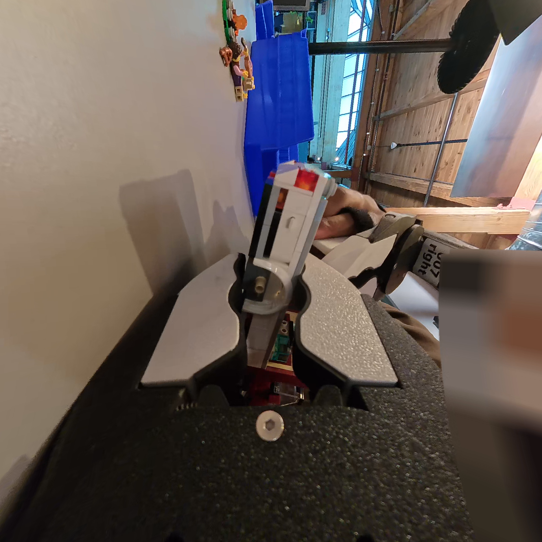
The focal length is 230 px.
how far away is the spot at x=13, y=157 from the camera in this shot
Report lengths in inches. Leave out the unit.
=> 1.8
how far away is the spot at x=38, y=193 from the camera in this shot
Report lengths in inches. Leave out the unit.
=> 2.0
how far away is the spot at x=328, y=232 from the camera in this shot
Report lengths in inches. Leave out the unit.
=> 7.4
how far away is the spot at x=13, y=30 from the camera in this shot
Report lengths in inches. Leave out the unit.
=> 1.8
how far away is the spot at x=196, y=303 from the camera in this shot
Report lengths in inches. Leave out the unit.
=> 3.5
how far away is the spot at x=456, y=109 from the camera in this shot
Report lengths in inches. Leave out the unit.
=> 128.4
